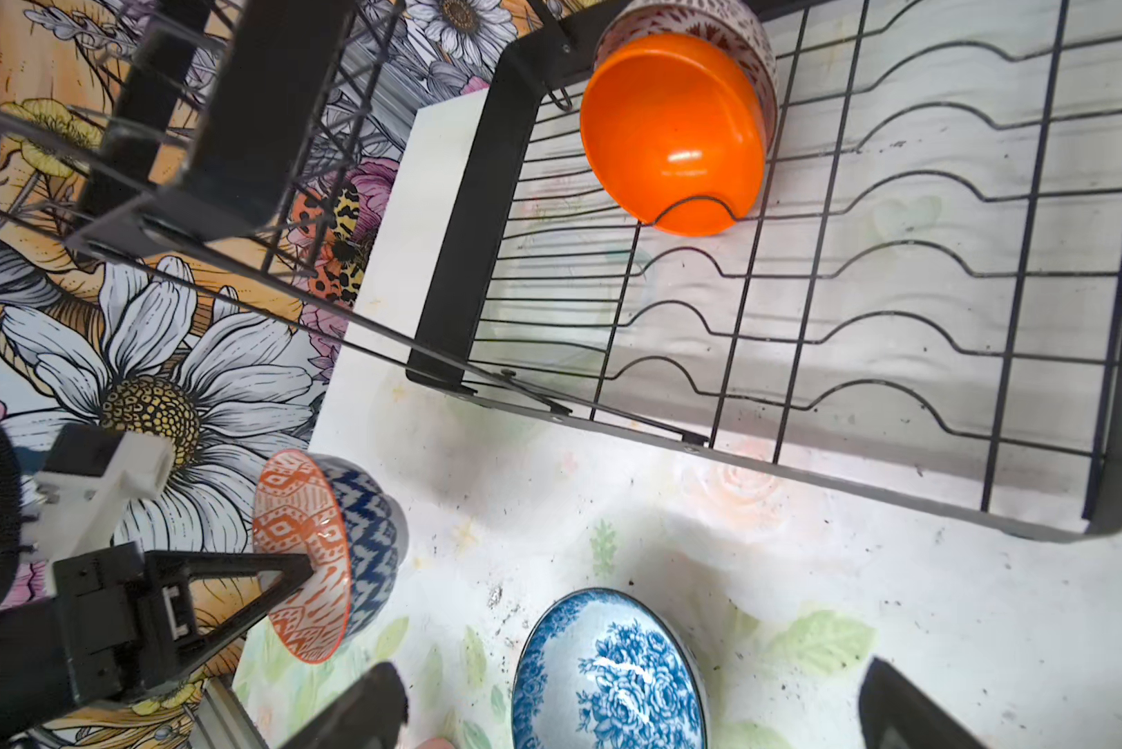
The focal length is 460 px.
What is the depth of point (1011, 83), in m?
0.22
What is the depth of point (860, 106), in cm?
25.8
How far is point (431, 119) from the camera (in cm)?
57.7
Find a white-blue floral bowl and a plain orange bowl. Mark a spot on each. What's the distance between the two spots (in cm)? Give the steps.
White-blue floral bowl: pixel (607, 687), depth: about 26.6 cm
Plain orange bowl: pixel (671, 111), depth: about 26.3 cm
Difference across the image: about 30.8 cm
Depth difference = 26.6 - 26.3 = 0.3 cm
Straight-line distance = sqrt(difference across the image^2 + depth difference^2) = sqrt(30.8^2 + 0.3^2) = 30.8 cm
